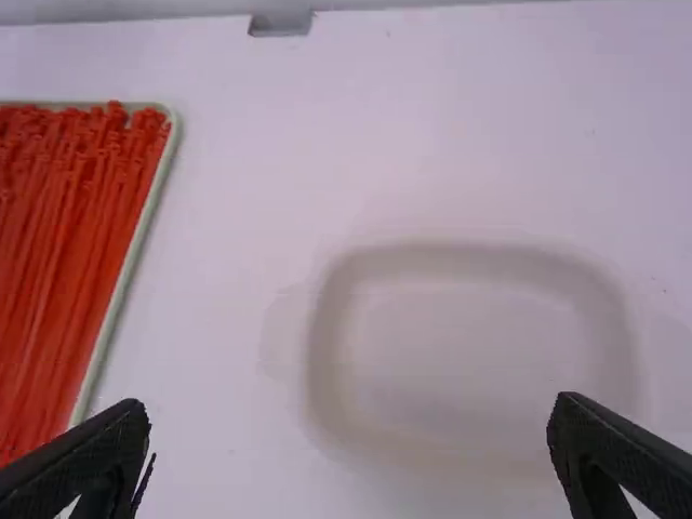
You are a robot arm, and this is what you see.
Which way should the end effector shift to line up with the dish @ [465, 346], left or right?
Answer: That's right.
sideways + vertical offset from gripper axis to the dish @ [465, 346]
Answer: Shift 7.6 cm to the right and 9.6 cm down.
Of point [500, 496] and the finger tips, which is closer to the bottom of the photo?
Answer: Point [500, 496] is closer to the bottom edge than the finger tips.
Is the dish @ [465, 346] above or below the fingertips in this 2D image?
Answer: The dish @ [465, 346] appears above the fingertips in the 2D image.
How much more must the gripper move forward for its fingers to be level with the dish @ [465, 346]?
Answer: Something like 15.6 cm.
